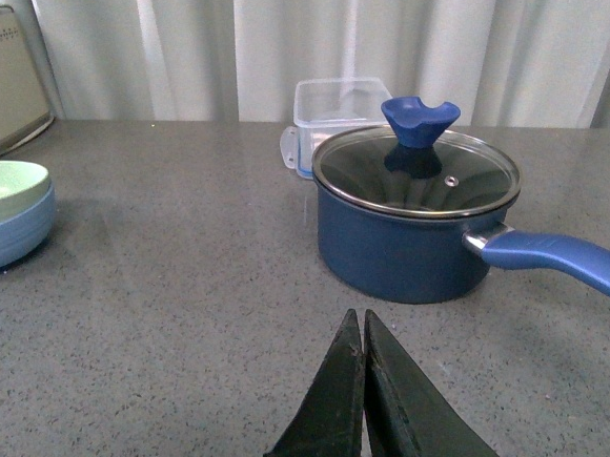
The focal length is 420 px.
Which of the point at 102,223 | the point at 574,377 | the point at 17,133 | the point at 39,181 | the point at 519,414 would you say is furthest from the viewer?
the point at 17,133

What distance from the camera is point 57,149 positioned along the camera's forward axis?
627 mm

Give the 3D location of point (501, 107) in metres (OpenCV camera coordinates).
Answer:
(0.322, -0.199, 0.676)

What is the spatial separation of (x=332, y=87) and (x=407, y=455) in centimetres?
64.4

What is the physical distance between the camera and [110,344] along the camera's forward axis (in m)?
0.30

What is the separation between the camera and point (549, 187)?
498 mm

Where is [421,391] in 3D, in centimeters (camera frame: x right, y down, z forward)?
(2.0, 2.8, 7.1)

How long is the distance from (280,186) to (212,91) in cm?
29.0

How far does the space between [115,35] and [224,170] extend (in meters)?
0.32

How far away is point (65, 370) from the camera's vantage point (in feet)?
0.93

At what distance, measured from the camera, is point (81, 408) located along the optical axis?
258 millimetres

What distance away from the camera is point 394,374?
0.08 meters

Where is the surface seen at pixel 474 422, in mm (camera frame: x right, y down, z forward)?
(100, 114, 242)

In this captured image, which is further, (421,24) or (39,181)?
(421,24)

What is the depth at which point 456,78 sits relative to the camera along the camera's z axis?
63.1 centimetres

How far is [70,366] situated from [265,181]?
11.85 inches

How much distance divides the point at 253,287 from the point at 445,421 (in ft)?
0.96

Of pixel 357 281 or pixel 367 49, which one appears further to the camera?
pixel 367 49

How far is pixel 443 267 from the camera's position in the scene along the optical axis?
0.30 metres

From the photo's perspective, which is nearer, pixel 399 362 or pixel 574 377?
pixel 399 362

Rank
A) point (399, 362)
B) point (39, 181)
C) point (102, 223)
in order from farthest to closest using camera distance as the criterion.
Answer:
point (102, 223) → point (39, 181) → point (399, 362)

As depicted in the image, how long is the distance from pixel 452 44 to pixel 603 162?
0.872ft

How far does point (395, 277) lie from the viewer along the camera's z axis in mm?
312
